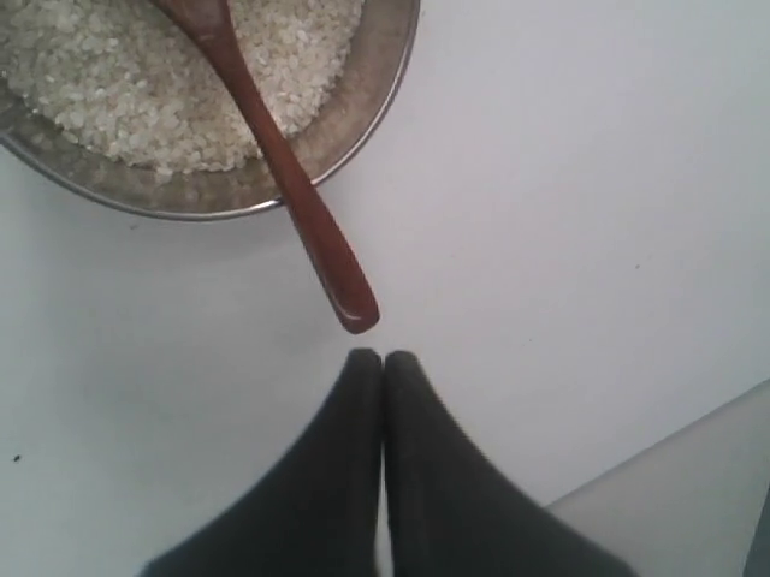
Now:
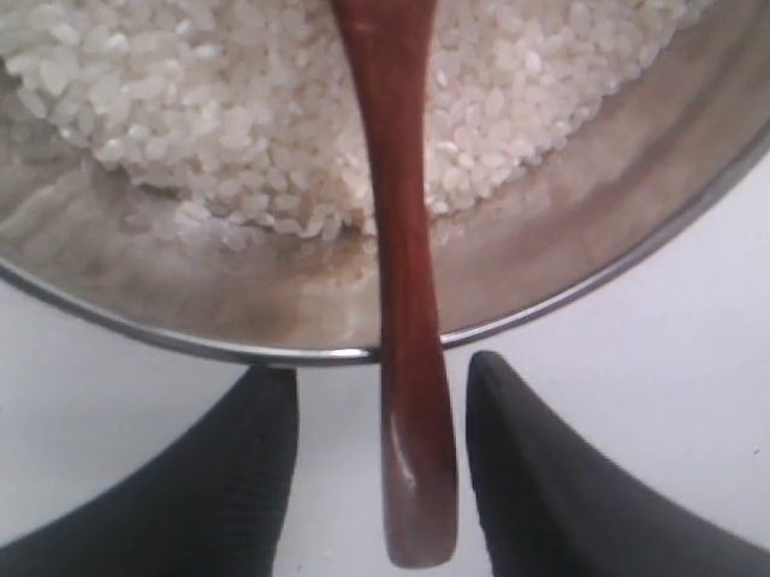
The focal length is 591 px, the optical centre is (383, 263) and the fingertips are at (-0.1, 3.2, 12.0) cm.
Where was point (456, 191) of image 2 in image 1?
[298, 117]
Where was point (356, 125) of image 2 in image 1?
[228, 97]
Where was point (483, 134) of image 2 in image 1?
[296, 81]
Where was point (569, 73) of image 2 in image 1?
[324, 35]
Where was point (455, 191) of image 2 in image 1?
[297, 117]
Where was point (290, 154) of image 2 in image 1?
[200, 123]
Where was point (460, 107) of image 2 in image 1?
[277, 71]
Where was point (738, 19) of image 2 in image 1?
out of view
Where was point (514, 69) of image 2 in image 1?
[294, 41]
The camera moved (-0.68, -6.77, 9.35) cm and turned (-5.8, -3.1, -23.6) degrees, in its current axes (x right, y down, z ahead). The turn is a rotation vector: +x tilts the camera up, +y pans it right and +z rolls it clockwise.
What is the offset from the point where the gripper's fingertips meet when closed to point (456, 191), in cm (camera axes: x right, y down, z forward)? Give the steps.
Same point in image 1: (298, 117)
Lens distortion: small
With the camera's turn undone = (298, 117) rotated by (5.8, 3.1, 23.6) degrees = (407, 38)
Disparity in y = 38 - 191 = -153 px
Pixels from centre = 38 - 263 = -225 px
Depth = (focal length * move down - pixels from centre * move ahead) / disparity = (591 * (-6.77) - (-225) * 9.35) / (-153) = (-4001.07 - (-2103.75)) / (-153) = -1897.32 / (-153) = 12.4 cm
Right of the camera = (x - centre x) * depth / focal length = (456 - 383) * 12.4 / 591 = 1.5 cm
Down from the camera = (y - centre y) * depth / focal length = (191 - 263) * 12.4 / 591 = -1.5 cm
Offset = (right, down, depth) - fingertips = (1.5, -1.5, 12.4) - (-0.1, 3.2, 12.0) = (1.6, -4.7, 0.4) cm
If I closed now, would that point be between the fingertips? no
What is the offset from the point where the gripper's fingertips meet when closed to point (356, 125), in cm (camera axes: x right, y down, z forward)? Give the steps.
Same point in image 1: (228, 97)
Lens distortion: small
With the camera's turn undone = (228, 97) rotated by (5.8, 3.1, 23.6) degrees = (349, -10)
Disparity in y = -10 - 125 = -135 px
Pixels from centre = -10 - 263 = -273 px
Depth = (focal length * move down - pixels from centre * move ahead) / disparity = (591 * (-6.77) - (-273) * 9.35) / (-135) = (-4001.07 - (-2552.55)) / (-135) = -1448.52 / (-135) = 10.7 cm
Right of the camera = (x - centre x) * depth / focal length = (356 - 383) * 10.7 / 591 = -0.5 cm
Down from the camera = (y - centre y) * depth / focal length = (125 - 263) * 10.7 / 591 = -2.5 cm
Offset = (right, down, depth) - fingertips = (-0.5, -2.5, 10.7) - (-0.1, 3.2, 12.0) = (-0.4, -5.7, -1.3) cm
If I closed now, would that point be between the fingertips? no
